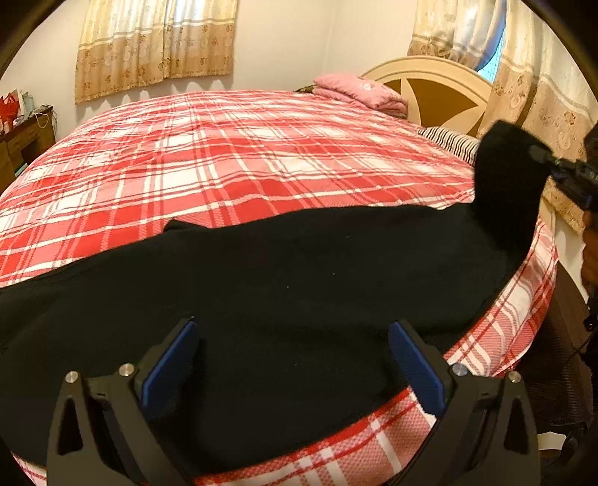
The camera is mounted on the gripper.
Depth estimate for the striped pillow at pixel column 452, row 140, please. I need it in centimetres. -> Its depth is about 74.0 cm.
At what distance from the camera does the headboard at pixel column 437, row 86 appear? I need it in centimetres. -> The camera is 90.6 cm from the headboard at pixel column 437, row 86.
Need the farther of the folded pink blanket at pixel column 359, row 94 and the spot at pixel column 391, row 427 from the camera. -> The folded pink blanket at pixel column 359, row 94, it's more distant.
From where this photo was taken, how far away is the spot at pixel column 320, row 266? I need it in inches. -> Roughly 6.6 in.
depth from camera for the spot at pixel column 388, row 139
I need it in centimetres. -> Maybe 57.0 cm.
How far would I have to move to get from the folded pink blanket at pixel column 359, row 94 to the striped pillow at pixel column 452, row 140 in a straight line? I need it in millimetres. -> Close to 628 mm.
